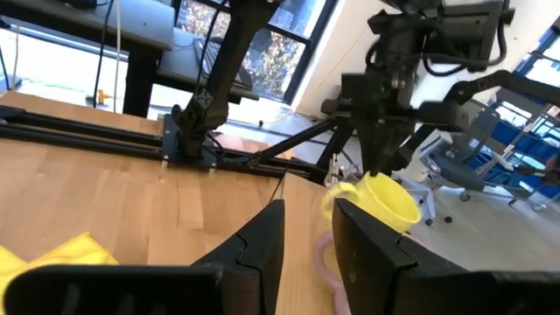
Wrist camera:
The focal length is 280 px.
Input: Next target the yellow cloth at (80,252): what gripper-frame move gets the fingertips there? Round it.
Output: 30 cm left, 20 cm down, 23 cm forward
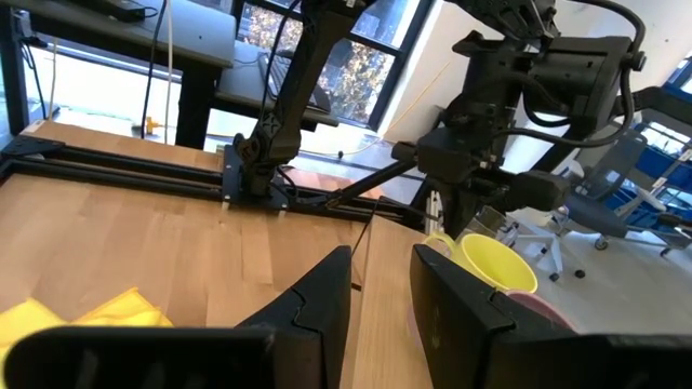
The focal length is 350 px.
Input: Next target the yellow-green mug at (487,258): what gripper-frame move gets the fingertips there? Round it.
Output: 14 cm right, 14 cm down, 25 cm forward
